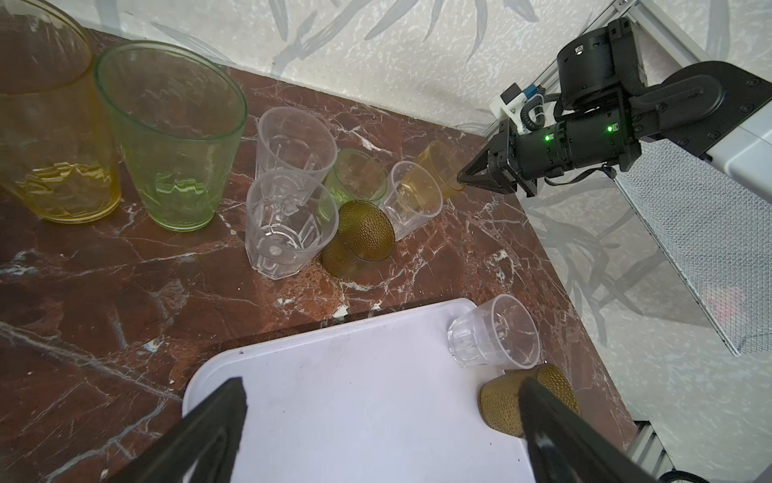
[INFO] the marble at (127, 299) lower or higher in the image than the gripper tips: Higher.
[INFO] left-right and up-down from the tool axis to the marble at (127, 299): Left: 8.7 inches and down: 2.3 inches.
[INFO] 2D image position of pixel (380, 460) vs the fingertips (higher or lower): Lower.
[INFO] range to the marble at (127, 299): 9.2 inches.
